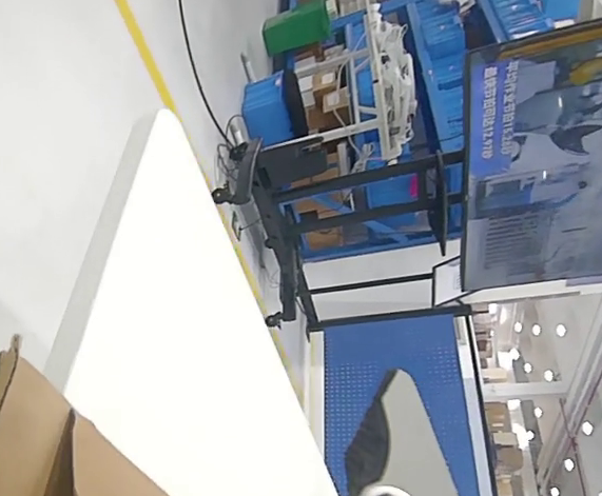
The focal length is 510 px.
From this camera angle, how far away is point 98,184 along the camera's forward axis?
4.650ft

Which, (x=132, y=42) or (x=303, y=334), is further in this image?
(x=303, y=334)

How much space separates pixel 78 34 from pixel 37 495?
160.4 cm

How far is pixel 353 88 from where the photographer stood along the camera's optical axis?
129.96 inches

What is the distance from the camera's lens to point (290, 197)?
293.3cm

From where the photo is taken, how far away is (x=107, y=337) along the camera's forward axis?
20.0 cm

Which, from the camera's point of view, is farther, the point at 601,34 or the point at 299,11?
the point at 299,11

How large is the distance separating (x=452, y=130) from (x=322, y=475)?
3.13 metres

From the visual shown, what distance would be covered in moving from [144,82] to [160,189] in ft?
5.76

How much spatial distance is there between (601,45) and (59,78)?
72.82 inches

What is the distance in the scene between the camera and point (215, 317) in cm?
33.3

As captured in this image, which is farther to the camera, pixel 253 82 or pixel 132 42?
pixel 253 82

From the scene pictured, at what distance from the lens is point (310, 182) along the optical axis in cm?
302.9

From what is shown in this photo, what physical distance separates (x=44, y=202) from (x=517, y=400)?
5.85m

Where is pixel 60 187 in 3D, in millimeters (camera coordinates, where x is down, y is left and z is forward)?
(-169, 588, 1220)

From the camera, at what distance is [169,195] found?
0.945 feet

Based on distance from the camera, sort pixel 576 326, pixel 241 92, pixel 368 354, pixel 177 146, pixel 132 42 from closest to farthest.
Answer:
pixel 177 146 < pixel 132 42 < pixel 241 92 < pixel 368 354 < pixel 576 326

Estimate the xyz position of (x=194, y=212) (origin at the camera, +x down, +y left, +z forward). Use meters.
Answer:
(-0.023, 0.063, 0.317)

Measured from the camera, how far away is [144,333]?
0.761 ft

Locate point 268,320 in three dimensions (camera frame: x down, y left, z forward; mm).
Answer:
(420, 175, 3082)

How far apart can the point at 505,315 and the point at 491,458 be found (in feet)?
9.79

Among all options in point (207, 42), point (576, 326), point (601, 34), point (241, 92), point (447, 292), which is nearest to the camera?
point (601, 34)

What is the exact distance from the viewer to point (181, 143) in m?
0.32
